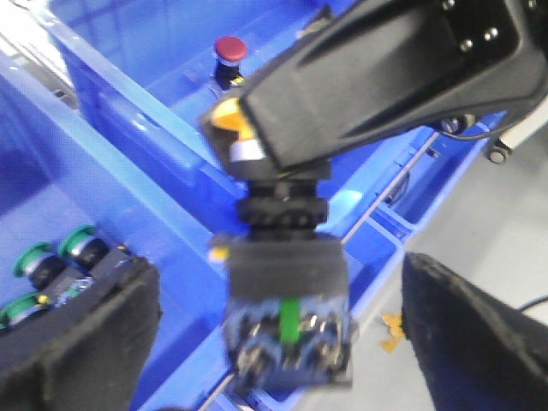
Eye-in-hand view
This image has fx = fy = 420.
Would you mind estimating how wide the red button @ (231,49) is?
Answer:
approximately 3.7 cm
